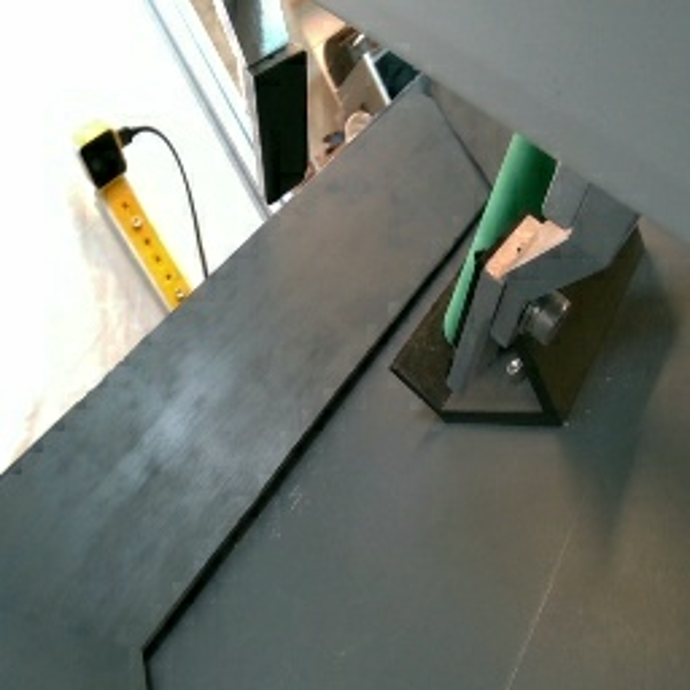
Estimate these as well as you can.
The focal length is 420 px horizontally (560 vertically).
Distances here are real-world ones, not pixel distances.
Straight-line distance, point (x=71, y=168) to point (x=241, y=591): 45 cm.
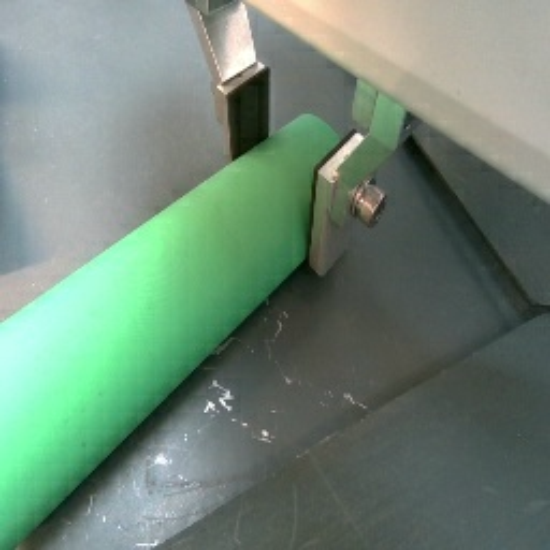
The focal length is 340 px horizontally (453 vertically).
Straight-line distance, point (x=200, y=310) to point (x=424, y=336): 9 cm.
